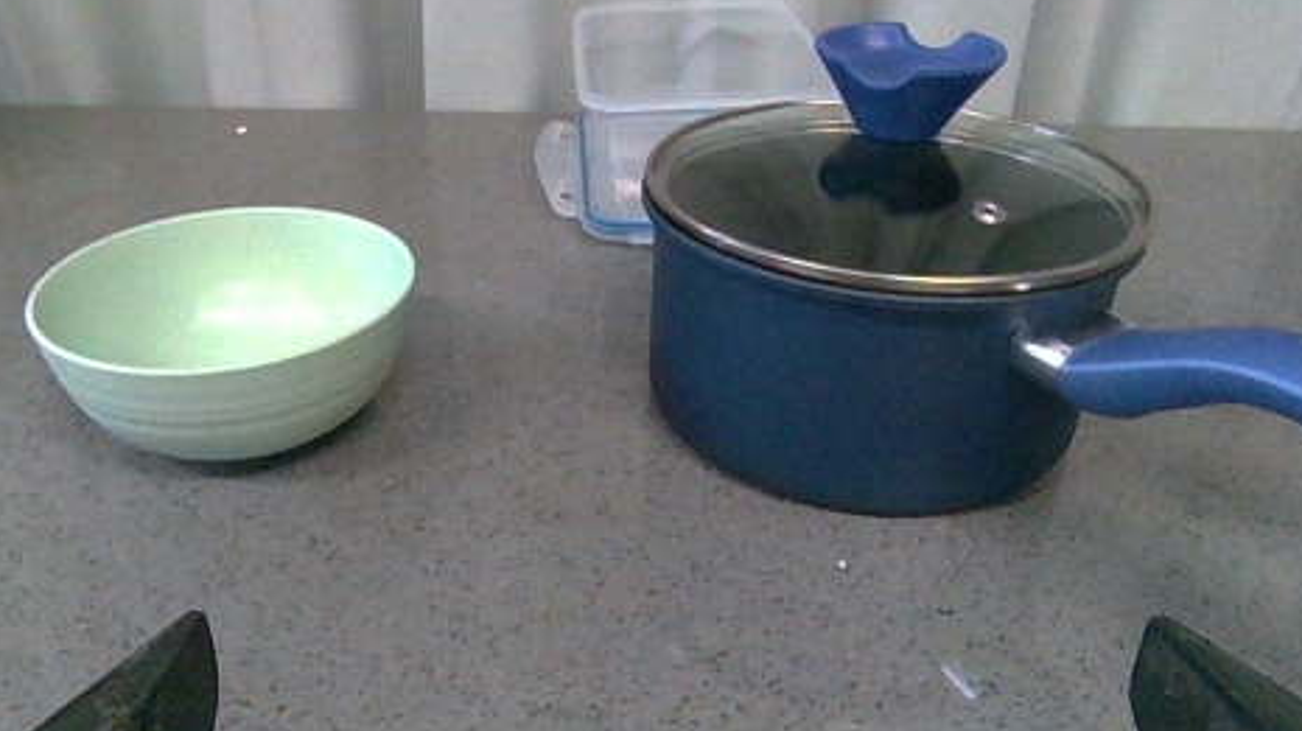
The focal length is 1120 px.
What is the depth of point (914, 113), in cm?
35.3
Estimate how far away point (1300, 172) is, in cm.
64.7
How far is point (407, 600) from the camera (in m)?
0.331
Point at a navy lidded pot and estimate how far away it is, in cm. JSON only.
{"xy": [883, 340], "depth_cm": 32.6}
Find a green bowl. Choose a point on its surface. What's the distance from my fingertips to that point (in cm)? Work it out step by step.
Where the fingertips would meet: at (648, 644), depth ~ 10.0 cm
Green bowl: at (219, 334), depth ~ 44.6 cm
Ahead = object depth - fingertip depth = 44.6 - 10.0 = 34.6 cm
Right of the fingertips ~ -14.4 cm
Down from the fingertips ~ -4.6 cm
Distance = sqrt(ahead**2 + right**2 + down**2) = sqrt(34.6**2 + (-14.4)**2 + (-4.6)**2) = 37.8 cm
